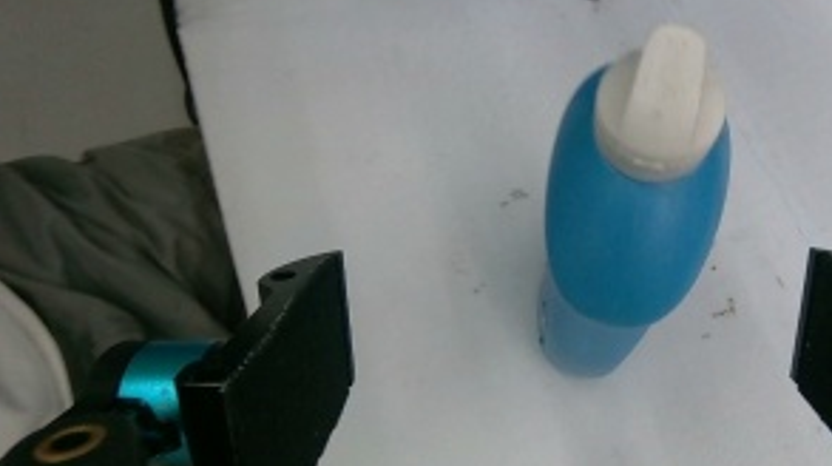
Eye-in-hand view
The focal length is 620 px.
Query: Give me the width of the white cap at pixel [660, 98], please. Roughly is fine.
Result: 0.03m
Query: How far into the scene is the white cap at pixel [660, 98], counting from the camera? Roughly is fine.
Result: 0.15m
